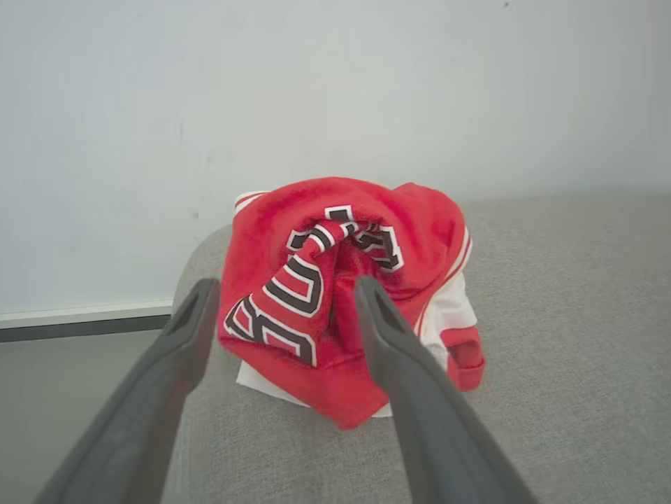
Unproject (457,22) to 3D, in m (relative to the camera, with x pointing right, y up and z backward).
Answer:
(0.141, 0.268, -0.427)

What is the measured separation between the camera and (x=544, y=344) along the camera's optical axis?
0.766ft

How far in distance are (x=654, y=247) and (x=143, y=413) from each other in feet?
1.437

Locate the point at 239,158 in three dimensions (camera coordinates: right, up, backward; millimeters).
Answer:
(-134, 129, -470)

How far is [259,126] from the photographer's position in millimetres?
451

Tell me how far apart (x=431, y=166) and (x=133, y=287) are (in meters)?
0.531

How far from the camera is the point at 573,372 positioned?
0.219 m

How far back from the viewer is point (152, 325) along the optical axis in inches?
23.56

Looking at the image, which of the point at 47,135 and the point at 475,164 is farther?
the point at 475,164

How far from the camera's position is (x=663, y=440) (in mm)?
186

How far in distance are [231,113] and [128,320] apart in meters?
0.420

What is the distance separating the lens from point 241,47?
0.396m

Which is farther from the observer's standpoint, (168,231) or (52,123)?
(168,231)

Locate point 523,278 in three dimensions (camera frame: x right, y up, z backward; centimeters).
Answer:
(15.0, -2.2, -28.6)

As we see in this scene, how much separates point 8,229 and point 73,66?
0.906ft

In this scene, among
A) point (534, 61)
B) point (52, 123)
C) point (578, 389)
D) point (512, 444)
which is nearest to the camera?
point (512, 444)

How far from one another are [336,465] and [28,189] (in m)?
0.538

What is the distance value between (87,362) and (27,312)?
0.477 feet

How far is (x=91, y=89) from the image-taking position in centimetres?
38.2

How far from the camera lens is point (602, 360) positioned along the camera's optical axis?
0.747ft

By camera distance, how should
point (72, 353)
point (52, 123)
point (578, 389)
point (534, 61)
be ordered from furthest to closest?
point (72, 353), point (534, 61), point (52, 123), point (578, 389)

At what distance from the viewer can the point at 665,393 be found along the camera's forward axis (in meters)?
0.209
